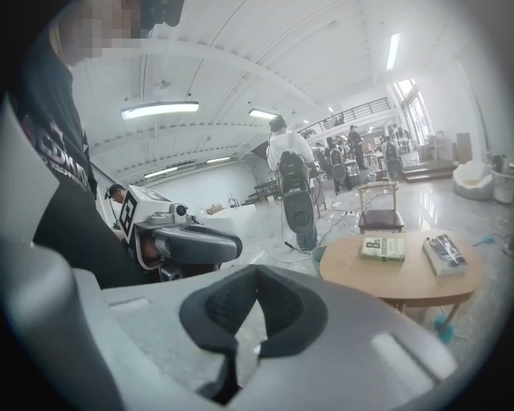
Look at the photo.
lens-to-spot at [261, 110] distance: 2.39 metres
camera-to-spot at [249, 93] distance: 2.03 metres
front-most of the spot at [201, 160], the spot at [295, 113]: the spot at [295, 113]
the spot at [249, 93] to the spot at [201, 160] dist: 3.44 metres
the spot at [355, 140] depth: 3.36 metres
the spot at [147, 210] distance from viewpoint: 0.13 metres
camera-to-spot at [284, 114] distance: 3.41 metres
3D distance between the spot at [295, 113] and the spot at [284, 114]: 0.43 metres
